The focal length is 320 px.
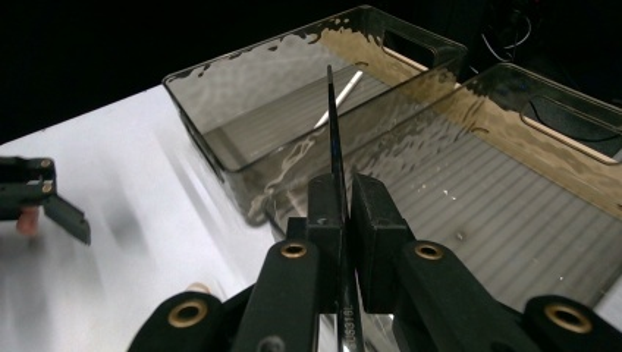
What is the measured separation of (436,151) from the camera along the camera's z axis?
0.317 m

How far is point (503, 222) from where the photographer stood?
0.862ft

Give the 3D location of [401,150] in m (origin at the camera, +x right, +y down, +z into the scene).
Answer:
(0.077, -0.023, 0.270)

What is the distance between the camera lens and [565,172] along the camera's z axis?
0.281 meters

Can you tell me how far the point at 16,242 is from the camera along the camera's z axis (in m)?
0.288

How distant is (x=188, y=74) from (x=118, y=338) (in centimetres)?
23.6

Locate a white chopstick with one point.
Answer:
(341, 97)

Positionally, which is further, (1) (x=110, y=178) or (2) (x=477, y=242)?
(1) (x=110, y=178)

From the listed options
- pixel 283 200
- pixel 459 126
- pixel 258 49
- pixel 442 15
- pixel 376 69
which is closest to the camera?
pixel 283 200

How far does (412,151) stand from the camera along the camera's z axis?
287mm

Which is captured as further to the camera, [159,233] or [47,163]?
[159,233]

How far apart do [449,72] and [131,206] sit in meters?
0.335

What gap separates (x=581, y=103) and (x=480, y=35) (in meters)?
1.156

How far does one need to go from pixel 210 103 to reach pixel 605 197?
377mm

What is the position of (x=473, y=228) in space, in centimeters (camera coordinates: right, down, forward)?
(13.5, 4.2, 26.1)

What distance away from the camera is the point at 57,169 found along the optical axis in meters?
0.346

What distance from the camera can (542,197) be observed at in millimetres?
277

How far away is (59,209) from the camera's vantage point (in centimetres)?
23.2
